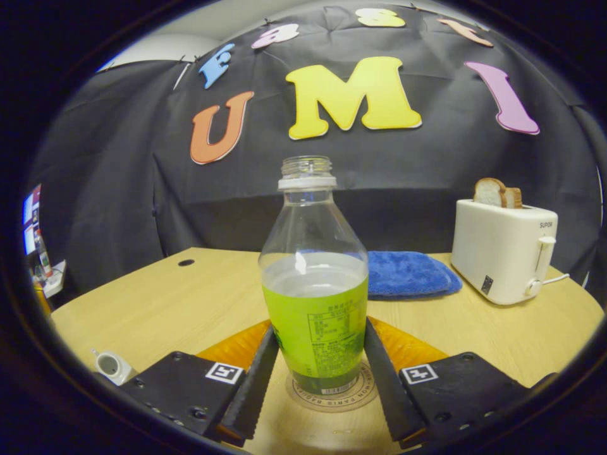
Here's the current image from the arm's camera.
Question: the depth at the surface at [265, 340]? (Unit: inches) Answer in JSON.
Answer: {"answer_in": 4.0}

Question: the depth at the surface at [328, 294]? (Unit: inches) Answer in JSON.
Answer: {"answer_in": 3.4}

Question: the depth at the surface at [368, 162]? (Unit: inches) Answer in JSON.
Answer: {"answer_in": 17.4}

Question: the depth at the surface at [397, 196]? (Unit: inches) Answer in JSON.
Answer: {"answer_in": 16.8}

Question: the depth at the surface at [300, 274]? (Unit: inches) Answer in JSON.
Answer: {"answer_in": 3.5}

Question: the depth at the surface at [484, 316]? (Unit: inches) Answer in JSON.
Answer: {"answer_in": 6.7}

